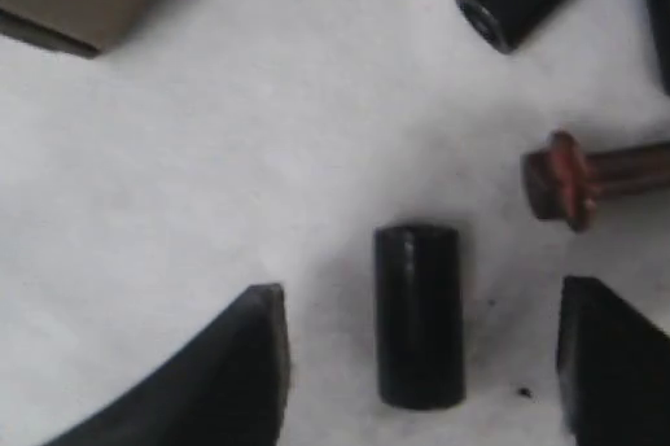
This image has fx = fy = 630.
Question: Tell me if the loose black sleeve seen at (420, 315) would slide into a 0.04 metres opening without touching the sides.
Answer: yes

